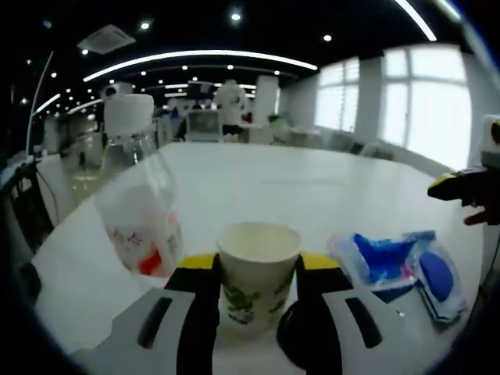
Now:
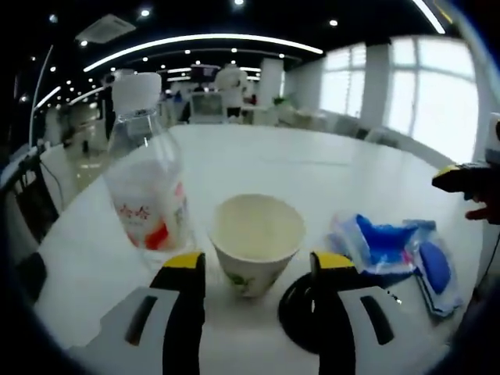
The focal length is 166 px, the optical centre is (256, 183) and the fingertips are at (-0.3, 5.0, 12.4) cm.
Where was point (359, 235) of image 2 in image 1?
[357, 255]
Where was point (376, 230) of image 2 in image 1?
[375, 248]
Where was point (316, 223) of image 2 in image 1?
[314, 243]
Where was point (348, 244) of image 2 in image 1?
[346, 265]
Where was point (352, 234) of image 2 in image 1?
[350, 254]
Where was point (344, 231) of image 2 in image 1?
[342, 251]
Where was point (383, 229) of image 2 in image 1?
[382, 245]
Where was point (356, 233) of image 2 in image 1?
[354, 253]
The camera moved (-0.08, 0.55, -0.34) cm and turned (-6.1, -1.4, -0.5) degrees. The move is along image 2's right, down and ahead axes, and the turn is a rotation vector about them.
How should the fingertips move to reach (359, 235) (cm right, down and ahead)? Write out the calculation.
Match in image 1: (357, 255)
Lens distortion: too large to triangulate
Estimated depth ≈ 14.2 cm
Right of the camera ≈ 10.7 cm
Down from the camera ≈ 5.4 cm
Offset = (right, down, depth) - fingertips = (10.7, 5.4, 14.2) - (-0.3, 5.0, 12.4) = (11.0, 0.4, 1.8) cm
Is that point where the fingertips would close? no
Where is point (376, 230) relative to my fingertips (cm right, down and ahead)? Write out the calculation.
Match in image 1: (375, 248)
Lens distortion: too large to triangulate
Estimated depth ≈ 14.7 cm
Right of the camera ≈ 13.8 cm
Down from the camera ≈ 5.4 cm
Offset = (right, down, depth) - fingertips = (13.8, 5.4, 14.7) - (-0.3, 5.0, 12.4) = (14.1, 0.4, 2.3) cm
Is that point where the fingertips would close? no
